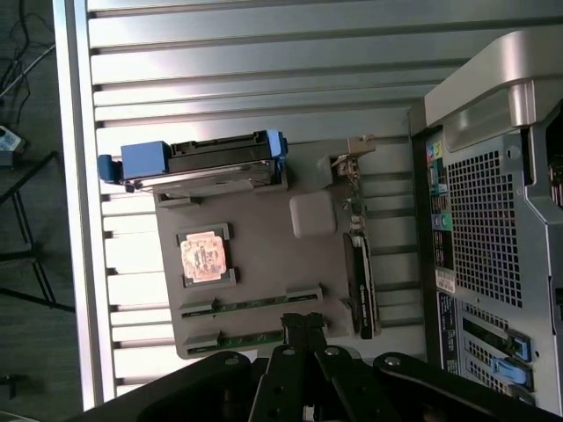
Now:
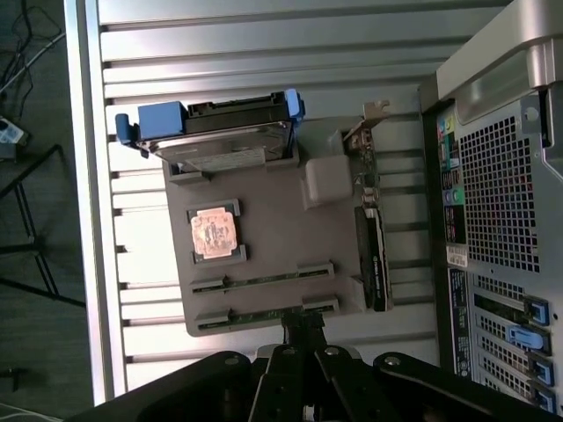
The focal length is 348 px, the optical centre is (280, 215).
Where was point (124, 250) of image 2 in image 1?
[115, 272]
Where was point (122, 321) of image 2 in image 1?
[113, 343]
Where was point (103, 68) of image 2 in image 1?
[93, 91]
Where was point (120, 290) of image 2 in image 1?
[110, 312]
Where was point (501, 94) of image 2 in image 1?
[486, 127]
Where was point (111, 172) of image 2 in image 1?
[101, 195]
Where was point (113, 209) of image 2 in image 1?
[104, 232]
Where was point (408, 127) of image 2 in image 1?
[398, 150]
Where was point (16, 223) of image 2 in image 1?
[13, 230]
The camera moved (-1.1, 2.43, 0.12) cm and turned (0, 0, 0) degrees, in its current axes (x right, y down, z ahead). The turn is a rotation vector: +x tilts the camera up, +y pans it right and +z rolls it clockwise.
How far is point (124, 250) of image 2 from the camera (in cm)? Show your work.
Match in image 1: (115, 272)
Lens distortion: small
Without the rotation = (115, 272) rotated by (0, 0, 0) degrees = (115, 272)
Parallax in y = 272 − 250 = 22 px
Pixels from centre = 272 − 215 = 57 px
Depth = (focal length × move down − pixels from centre × move ahead) / parallax = (348 × 2.43 − 57 × 0.12) / 22 = (845.64 − 6.84) / 22 = 838.8 / 22 = 38.1 cm
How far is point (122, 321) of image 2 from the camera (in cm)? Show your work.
Match in image 1: (113, 343)
Lens distortion: small
Without the rotation = (113, 343) rotated by (0, 0, 0) degrees = (113, 343)
Parallax in y = 343 − 321 = 22 px
Pixels from centre = 343 − 215 = 128 px
Depth = (focal length × move down − pixels from centre × move ahead) / parallax = (348 × 2.43 − 128 × 0.12) / 22 = (845.64 − 15.36) / 22 = 830.28 / 22 = 37.7 cm
